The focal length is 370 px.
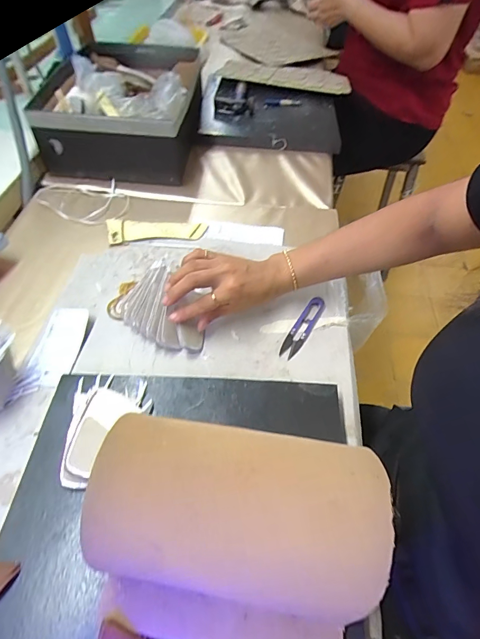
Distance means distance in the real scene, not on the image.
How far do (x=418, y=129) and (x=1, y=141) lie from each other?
40.16 inches

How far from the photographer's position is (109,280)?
518 millimetres

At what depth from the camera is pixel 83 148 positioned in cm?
61.4

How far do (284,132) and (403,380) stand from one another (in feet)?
2.969

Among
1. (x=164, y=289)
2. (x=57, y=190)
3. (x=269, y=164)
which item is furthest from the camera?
(x=269, y=164)

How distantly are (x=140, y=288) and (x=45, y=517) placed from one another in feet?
0.872

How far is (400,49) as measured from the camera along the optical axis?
920 millimetres

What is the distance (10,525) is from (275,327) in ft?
1.105

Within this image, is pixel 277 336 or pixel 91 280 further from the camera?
pixel 91 280

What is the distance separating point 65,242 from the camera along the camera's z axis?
1.842 feet

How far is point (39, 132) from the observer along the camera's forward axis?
596 mm

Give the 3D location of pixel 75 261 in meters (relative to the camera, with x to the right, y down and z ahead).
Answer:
(-0.238, -0.084, 0.527)

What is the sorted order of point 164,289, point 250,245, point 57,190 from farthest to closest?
point 57,190 > point 250,245 > point 164,289

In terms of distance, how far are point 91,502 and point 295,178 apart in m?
0.645

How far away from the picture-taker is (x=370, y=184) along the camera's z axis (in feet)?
4.631

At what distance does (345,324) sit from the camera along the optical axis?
1.559 ft

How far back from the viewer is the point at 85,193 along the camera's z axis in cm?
62.9

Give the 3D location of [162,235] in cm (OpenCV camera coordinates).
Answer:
(-12.1, -13.0, 56.5)

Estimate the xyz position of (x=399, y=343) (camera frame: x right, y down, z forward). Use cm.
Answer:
(57.7, 8.7, 131.7)

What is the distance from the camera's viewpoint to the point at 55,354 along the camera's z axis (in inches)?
17.23

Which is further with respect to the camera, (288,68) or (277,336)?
(288,68)

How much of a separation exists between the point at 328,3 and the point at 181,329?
102.9 cm

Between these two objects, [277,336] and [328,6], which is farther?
[328,6]
